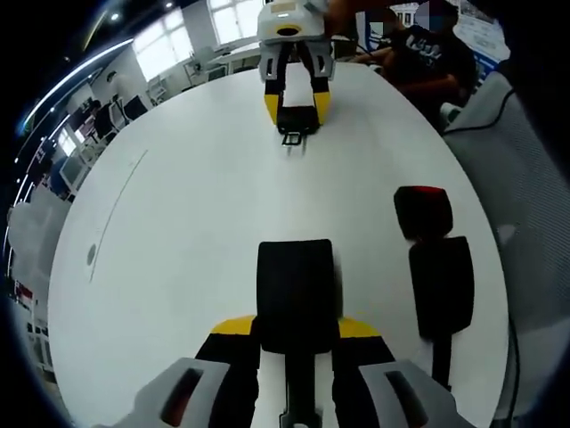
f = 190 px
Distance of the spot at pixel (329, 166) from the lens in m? 0.195
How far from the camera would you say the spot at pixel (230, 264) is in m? 0.154
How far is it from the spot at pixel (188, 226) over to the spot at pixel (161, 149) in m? 0.233
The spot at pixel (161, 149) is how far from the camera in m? 0.278
